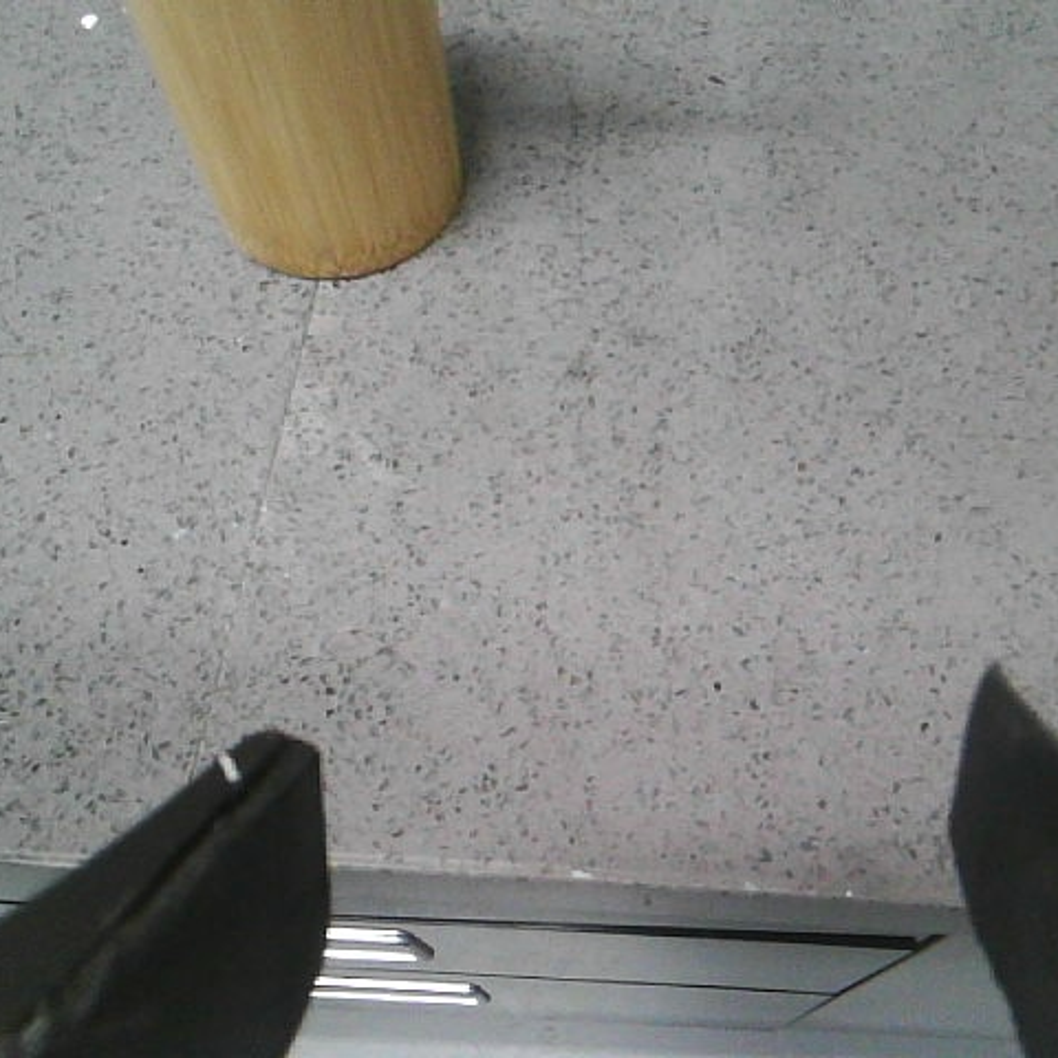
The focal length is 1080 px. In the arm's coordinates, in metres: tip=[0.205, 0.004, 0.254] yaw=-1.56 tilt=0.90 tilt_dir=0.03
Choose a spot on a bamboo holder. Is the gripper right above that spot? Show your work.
Bamboo holder: pixel (314, 104)
Going straight down, the gripper lands at: (662, 986)
Gap right in the picture ≈ -0.082 m
Gap up in the picture ≈ 0.204 m
Picture right, in the arm's axes = (cos(yaw), sin(yaw)) = (cos(-1.56), sin(-1.56)) = (0.011, -1.000)
Picture up, in the arm's axes = (-sin(yaw), cos(yaw)) = (1.000, 0.011)
Move = gap right × picture right + gap up × picture up = -0.082 × (0.011, -1.000) + 0.204 × (1.000, 0.011) = (0.203, 0.084) m
New position = tip + move = (0.205, 0.004) + (0.203, 0.084) = (0.408, 0.088) m
Length of the move = √(0.203² + 0.084²) = 0.220 m
Lined up (within 0.02 m)? 0.220 ≥ 0.02, so no
